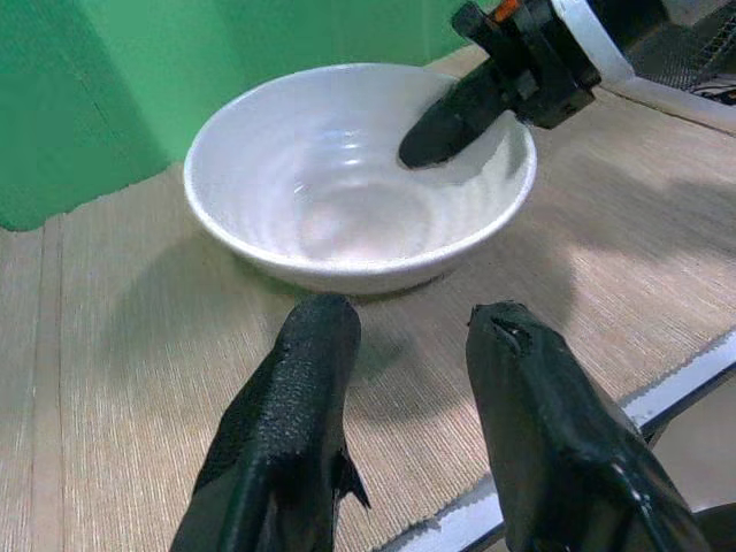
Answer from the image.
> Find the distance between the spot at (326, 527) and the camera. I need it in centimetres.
7.0 centimetres from the camera.
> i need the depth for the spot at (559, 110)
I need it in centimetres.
Maybe 21.1 centimetres.
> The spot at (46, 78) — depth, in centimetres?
Close to 30.1 centimetres.
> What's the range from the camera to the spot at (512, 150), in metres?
Estimated at 0.224 metres.
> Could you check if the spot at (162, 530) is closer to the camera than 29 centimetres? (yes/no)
yes
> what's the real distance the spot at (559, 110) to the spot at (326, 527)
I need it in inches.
It's about 8.0 inches.
